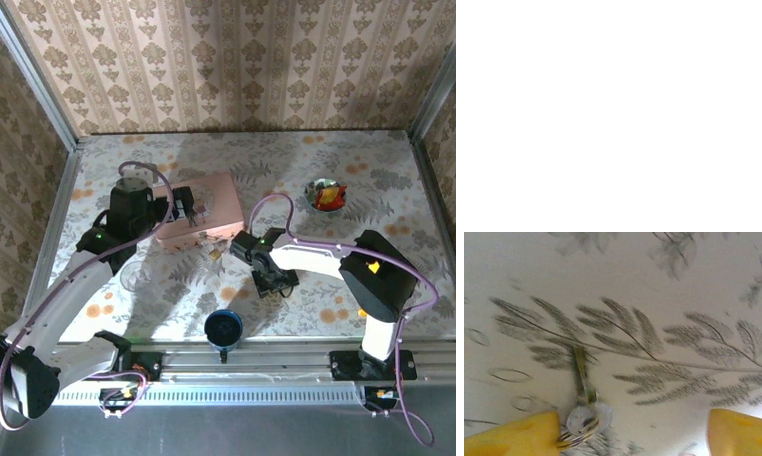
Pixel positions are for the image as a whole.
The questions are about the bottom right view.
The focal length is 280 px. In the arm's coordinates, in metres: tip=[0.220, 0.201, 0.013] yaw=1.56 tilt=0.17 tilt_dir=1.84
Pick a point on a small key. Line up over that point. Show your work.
Small key: pixel (580, 374)
Where the gripper would land: (632, 415)
Gap right in the picture ~ -0.016 m
Gap up in the picture ~ 0.020 m
Picture right, in the arm's axes = (cos(yaw), sin(yaw)) = (cos(1.56), sin(1.56)) = (0.011, 1.000)
Picture up, in the arm's axes = (-sin(yaw), cos(yaw)) = (-1.000, 0.011)
Move = gap right * picture right + gap up * picture up = -0.016 * (0.011, 1.000) + 0.020 * (-1.000, 0.011) = (-0.020, -0.016) m
Target = tip + move = (0.220, 0.201) + (-0.020, -0.016) = (0.200, 0.185) m
Distance to move = sqrt((-0.020)**2 + (-0.016)**2) = 0.026 m
Lined up before the move (within 0.02 m)? 0.026 >= 0.02, so no
